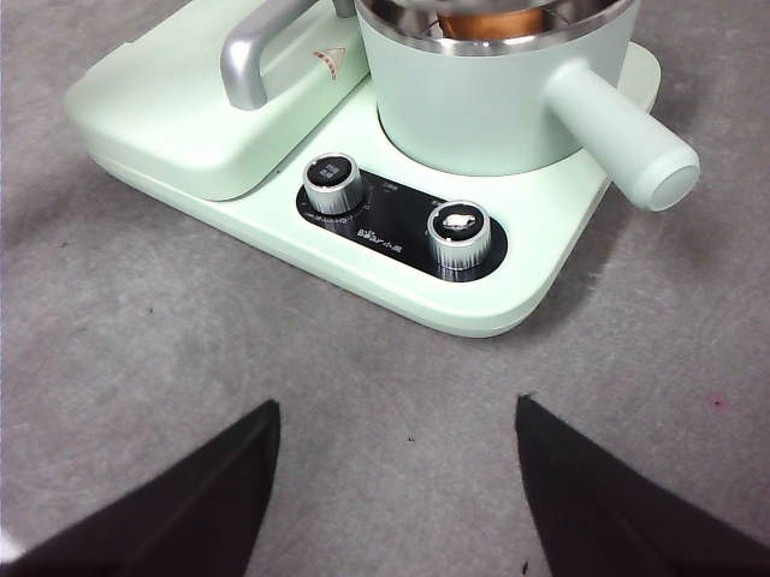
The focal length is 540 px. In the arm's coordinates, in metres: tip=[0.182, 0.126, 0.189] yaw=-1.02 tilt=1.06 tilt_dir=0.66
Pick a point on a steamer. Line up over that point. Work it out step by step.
Steamer: pixel (493, 102)
Going straight down, the gripper lands at: (460, 576)
Gap right in the image ~ 0.040 m
Gap up in the image ~ 0.195 m
Image right, in the arm's axes = (cos(yaw), sin(yaw)) = (cos(-1.02), sin(-1.02)) = (0.523, -0.852)
Image up, in the arm's axes = (-sin(yaw), cos(yaw)) = (0.852, 0.523)
Move = gap right * image right + gap up * image up = 0.040 * (0.523, -0.852) + 0.195 * (0.852, 0.523) = (0.187, 0.068) m
New position = tip + move = (0.182, 0.126) + (0.187, 0.068) = (0.369, 0.194) m
Distance to move = sqrt(0.187**2 + 0.068**2) = 0.199 m
Lined up to begin with (within 0.02 m)? 0.199 >= 0.02, so no
